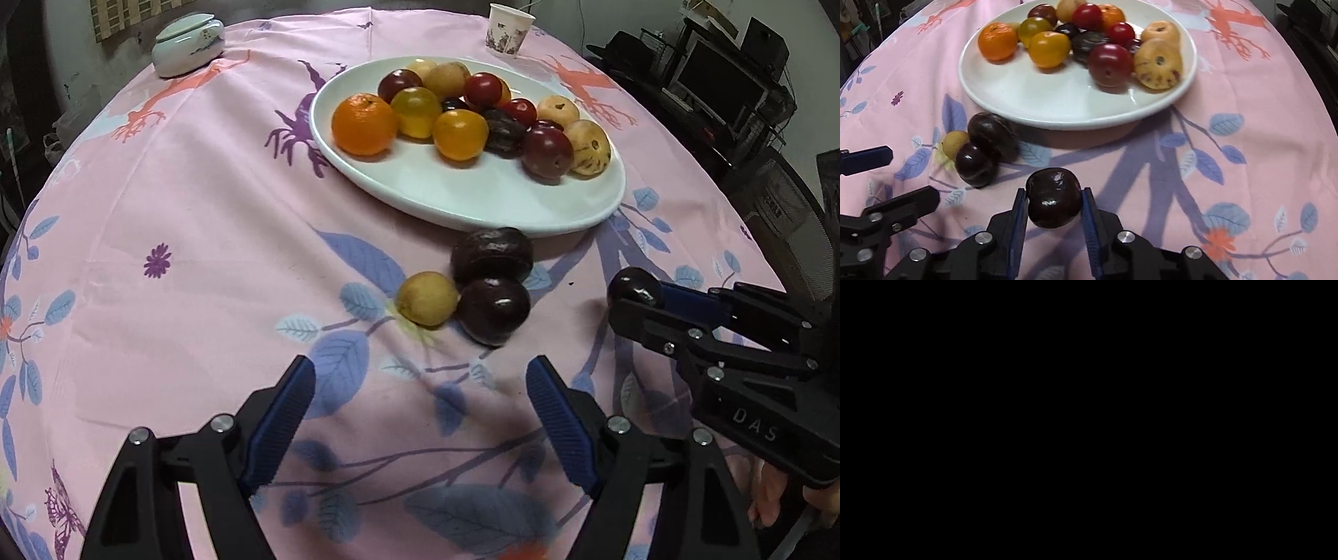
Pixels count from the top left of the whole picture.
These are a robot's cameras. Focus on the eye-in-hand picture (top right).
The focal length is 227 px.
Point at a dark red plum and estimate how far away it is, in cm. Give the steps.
Pixel: (1110, 65)
Endpoints: (1087, 61), (1133, 70)
Size in the image = sqrt((1133 - 1087)**2 + (70 - 61)**2) = 47 px
True size ~ 4.0 cm
Distance from the camera = focal length * true size / size in the image = 227 * 4.0 / 47 = 19.3 cm
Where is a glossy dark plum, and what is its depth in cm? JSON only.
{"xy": [976, 165], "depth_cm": 15.0}
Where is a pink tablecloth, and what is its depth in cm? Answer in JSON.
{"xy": [1243, 118], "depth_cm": 15.9}
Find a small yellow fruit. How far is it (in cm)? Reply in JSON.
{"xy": [954, 144], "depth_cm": 17.1}
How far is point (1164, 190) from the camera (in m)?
0.146
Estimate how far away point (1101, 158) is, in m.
0.169
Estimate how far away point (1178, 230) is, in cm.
12.7
